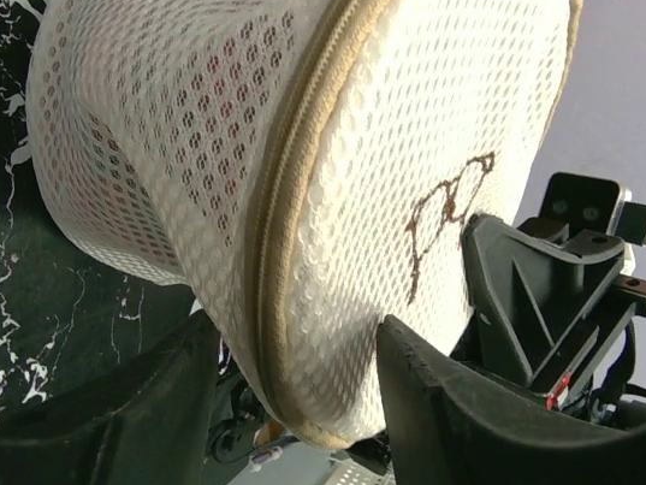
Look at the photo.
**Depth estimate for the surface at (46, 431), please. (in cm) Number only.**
6.3

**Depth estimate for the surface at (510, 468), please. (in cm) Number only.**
5.1

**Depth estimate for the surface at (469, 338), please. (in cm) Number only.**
22.7

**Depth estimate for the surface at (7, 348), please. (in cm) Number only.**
21.2

